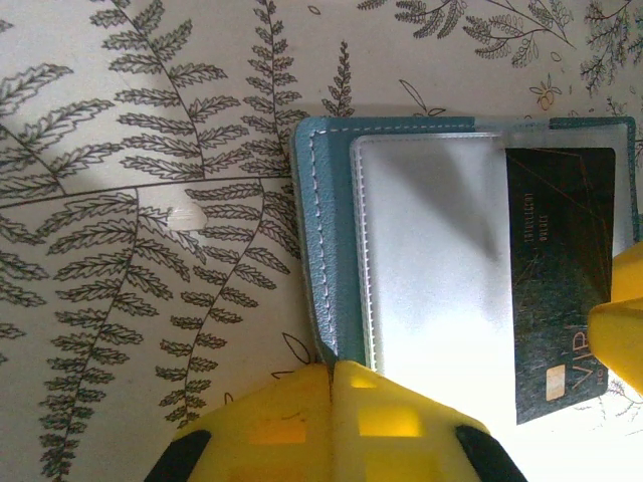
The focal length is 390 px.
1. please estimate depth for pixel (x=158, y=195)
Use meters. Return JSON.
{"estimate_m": 0.076}
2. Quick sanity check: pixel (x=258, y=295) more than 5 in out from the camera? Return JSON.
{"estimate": false}
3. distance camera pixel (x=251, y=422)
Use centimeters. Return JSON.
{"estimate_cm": 6.9}
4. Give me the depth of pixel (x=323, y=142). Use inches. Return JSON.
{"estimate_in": 3.5}
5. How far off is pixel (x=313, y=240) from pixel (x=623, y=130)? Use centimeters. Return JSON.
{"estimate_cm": 15.0}
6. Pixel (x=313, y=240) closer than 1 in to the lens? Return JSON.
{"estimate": false}
